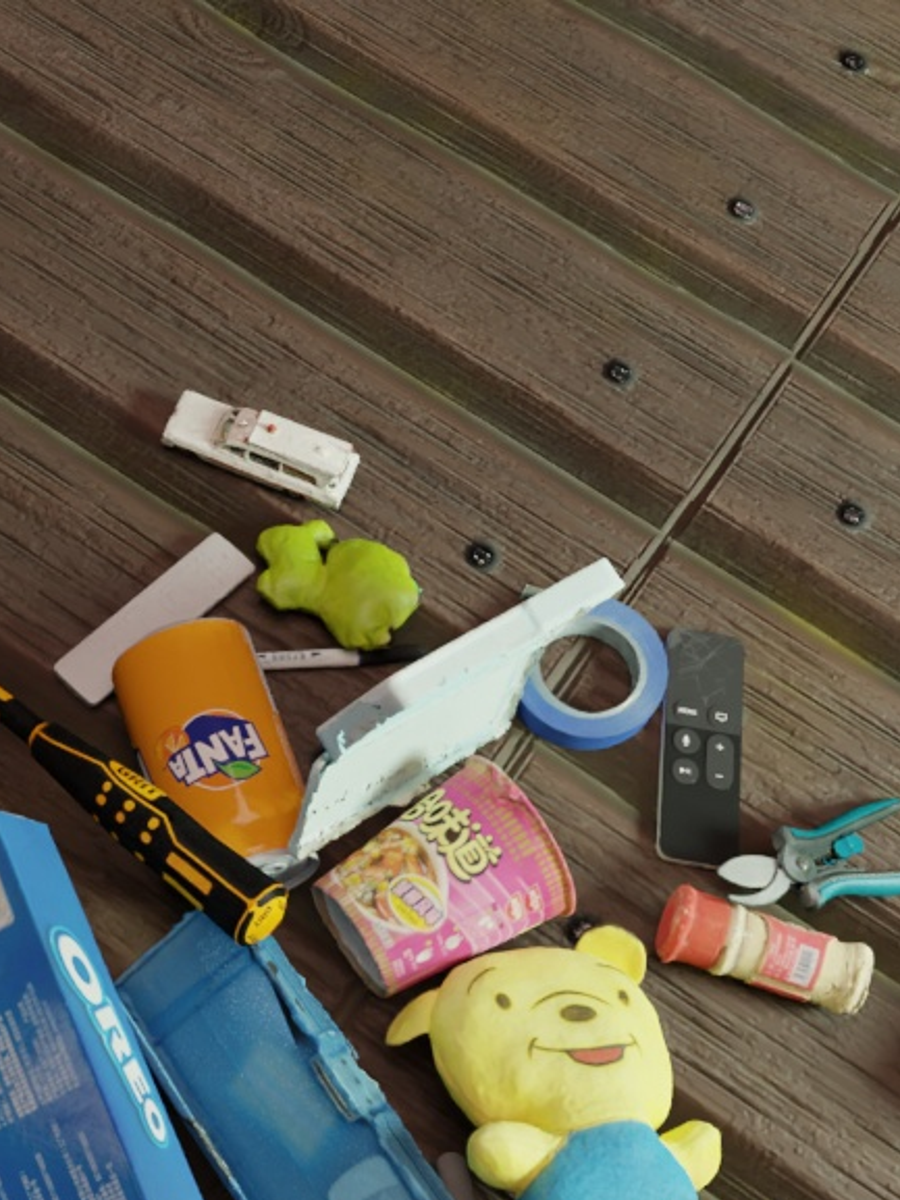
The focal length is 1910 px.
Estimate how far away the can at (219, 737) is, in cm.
100.6
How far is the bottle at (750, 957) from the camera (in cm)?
101.3
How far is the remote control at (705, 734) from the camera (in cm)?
107.9
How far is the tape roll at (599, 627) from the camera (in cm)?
108.7
